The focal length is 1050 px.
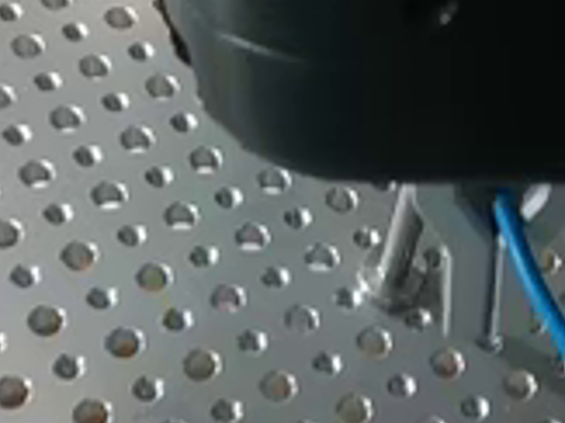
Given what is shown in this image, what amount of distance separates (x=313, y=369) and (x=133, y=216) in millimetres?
65

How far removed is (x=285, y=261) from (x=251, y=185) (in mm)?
26

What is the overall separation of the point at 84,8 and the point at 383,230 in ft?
0.376

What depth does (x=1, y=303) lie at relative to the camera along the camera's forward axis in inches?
10.86

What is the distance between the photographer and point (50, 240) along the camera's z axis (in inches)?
11.26

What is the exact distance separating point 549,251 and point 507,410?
5.2cm

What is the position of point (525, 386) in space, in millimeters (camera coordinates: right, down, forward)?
(64, 46, 271)

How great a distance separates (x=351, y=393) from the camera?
267mm

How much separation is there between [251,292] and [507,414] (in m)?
0.075

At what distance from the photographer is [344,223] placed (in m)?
0.294

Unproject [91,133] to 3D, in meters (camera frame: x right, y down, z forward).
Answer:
(-0.053, -0.022, 0.306)

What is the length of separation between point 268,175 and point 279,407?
71 mm

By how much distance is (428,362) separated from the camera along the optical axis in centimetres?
27.3

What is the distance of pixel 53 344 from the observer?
270mm

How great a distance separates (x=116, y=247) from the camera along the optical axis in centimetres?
28.6

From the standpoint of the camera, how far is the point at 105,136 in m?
0.305

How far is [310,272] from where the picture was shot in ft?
0.936

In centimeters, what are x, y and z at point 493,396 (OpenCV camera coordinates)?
(5.5, 4.8, 26.8)
